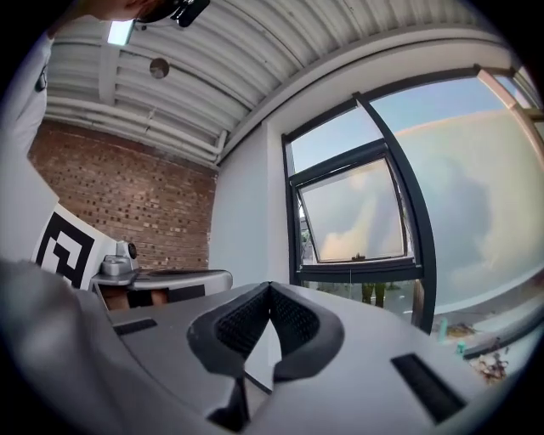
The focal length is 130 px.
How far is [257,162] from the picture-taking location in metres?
1.176

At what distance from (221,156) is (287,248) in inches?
66.55

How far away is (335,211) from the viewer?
1.067 meters

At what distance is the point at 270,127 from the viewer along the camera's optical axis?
4.053ft

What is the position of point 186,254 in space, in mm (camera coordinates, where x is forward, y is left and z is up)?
(1365, 1033, -427)

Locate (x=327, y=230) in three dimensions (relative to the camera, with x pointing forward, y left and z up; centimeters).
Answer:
(113.6, -51.9, -10.6)

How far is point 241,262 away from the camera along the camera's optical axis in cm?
103.9

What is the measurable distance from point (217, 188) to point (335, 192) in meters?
1.571

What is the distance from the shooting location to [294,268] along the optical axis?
978 mm

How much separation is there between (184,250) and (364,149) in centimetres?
202.7

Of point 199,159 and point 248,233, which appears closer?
point 248,233

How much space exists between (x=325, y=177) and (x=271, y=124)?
869 mm

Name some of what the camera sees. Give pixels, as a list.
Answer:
- window (354, 220)

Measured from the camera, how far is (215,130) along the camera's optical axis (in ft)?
4.984

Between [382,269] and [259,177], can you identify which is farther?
[259,177]

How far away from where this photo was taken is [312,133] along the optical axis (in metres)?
1.229

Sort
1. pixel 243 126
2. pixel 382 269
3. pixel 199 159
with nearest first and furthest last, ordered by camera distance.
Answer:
pixel 382 269 < pixel 243 126 < pixel 199 159

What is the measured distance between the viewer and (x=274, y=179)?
1.073 metres
